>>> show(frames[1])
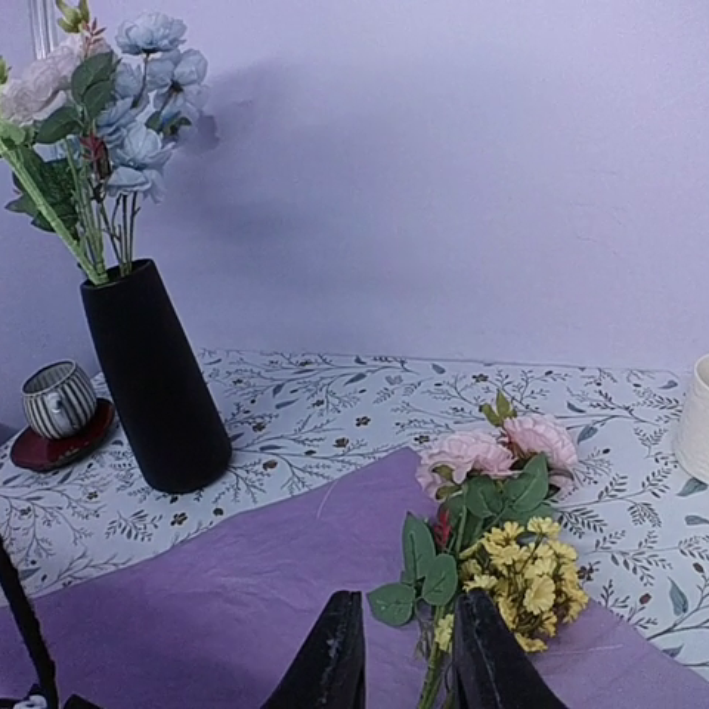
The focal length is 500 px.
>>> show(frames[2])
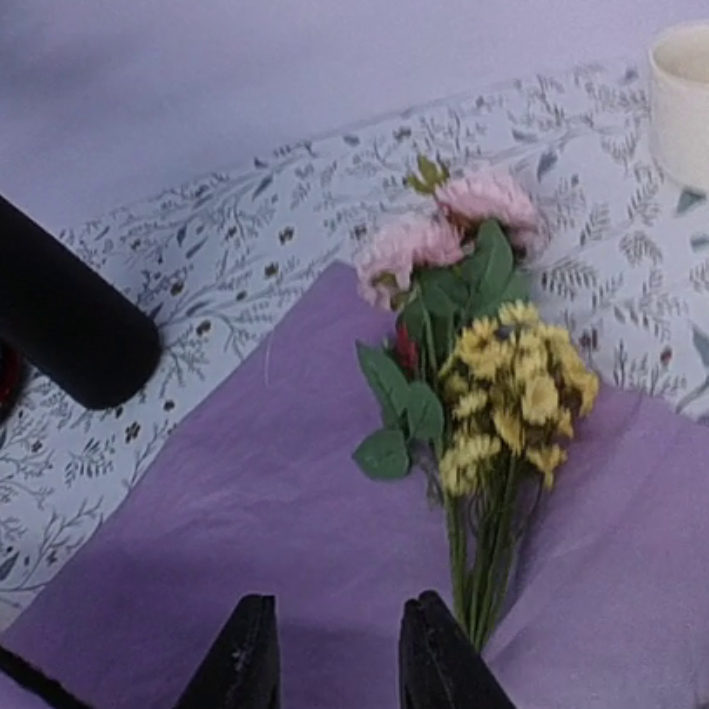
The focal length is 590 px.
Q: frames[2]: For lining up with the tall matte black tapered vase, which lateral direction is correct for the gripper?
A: Left.
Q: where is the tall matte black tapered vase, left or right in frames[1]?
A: Left.
